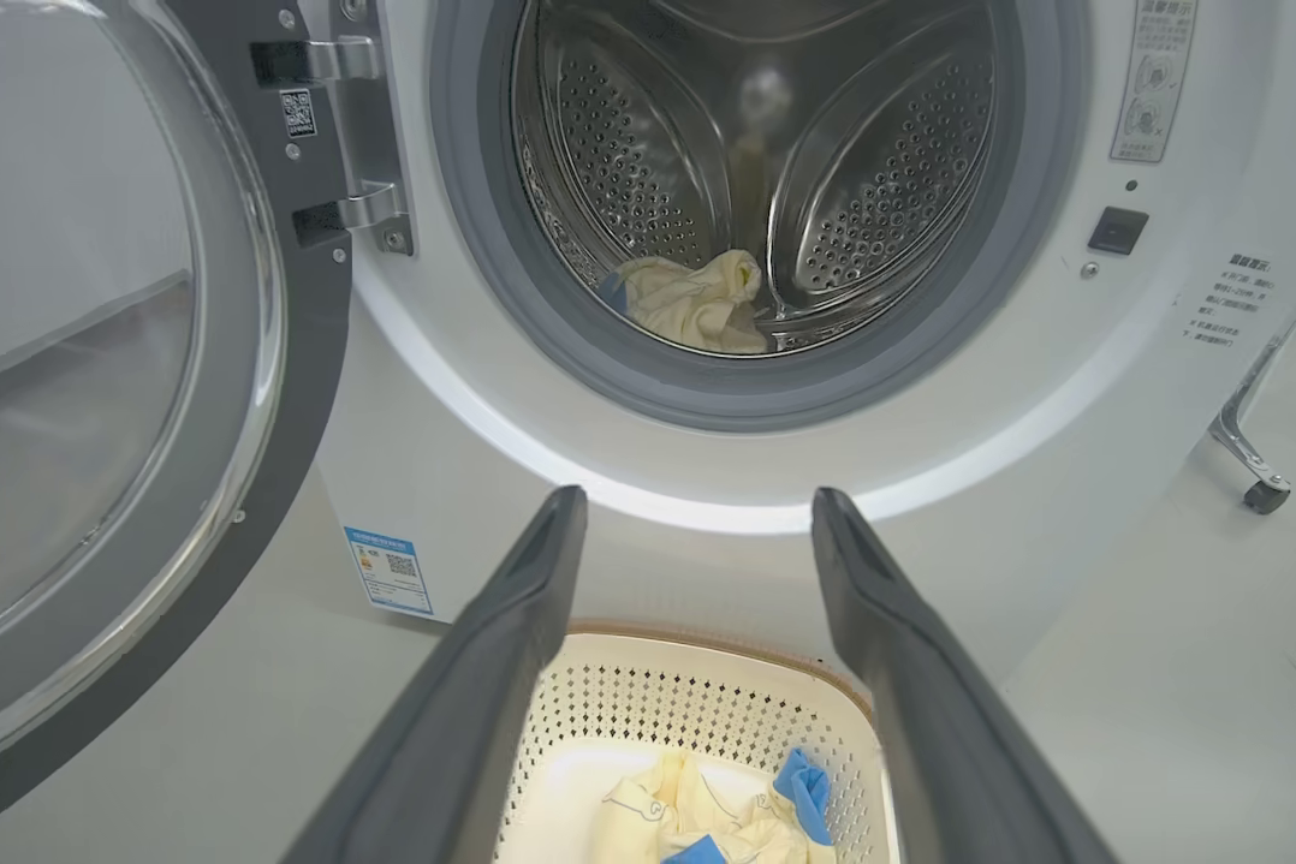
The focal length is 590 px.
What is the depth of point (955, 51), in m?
0.292
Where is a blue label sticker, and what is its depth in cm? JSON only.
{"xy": [386, 554], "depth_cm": 51.1}
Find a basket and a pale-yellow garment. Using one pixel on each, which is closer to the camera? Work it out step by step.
Basket: pixel (636, 695), depth ≈ 47.9 cm
Pale-yellow garment: pixel (690, 304), depth ≈ 40.8 cm
Comparison: 40.8 < 47.9
Closer to the camera: pale-yellow garment
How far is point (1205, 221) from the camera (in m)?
0.270
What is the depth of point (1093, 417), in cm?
32.9
